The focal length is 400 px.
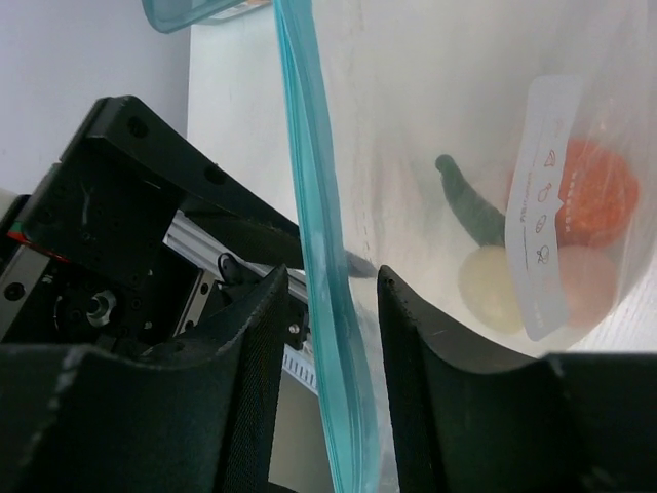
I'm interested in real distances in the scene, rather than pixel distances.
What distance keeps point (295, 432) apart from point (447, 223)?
38.9 centimetres

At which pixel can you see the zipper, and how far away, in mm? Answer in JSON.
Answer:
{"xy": [308, 155], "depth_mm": 153}

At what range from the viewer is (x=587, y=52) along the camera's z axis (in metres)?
0.279

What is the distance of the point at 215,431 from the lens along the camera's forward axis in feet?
0.218

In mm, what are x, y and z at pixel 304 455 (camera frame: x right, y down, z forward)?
(-41, 291, 563)

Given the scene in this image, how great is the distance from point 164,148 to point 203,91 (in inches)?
20.51

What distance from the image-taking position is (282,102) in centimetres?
49.8

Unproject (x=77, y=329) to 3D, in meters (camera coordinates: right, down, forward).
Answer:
(-0.104, 0.033, 0.162)

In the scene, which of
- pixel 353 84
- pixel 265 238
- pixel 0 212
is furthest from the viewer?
pixel 353 84

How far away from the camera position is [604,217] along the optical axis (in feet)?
0.925

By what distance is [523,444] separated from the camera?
41 mm

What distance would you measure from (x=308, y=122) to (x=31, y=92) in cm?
63.0

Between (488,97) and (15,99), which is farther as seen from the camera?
(15,99)

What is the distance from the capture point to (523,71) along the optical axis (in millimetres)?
310

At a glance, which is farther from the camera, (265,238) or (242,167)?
(242,167)

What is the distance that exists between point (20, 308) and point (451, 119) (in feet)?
1.076

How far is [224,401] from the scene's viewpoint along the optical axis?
0.227 ft

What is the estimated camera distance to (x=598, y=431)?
33 millimetres
